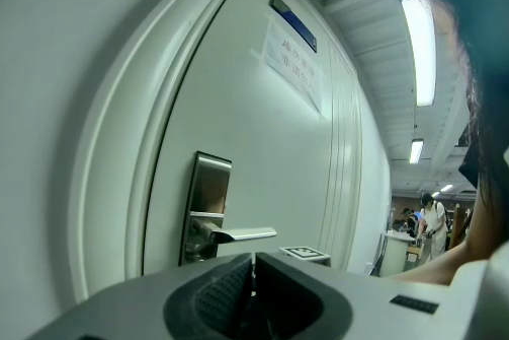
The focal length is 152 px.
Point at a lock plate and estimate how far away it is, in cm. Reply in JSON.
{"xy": [208, 205], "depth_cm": 26.0}
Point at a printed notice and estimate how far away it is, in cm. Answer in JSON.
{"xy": [290, 62], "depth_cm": 42.3}
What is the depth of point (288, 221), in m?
0.416
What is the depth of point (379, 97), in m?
1.534
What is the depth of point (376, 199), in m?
1.406
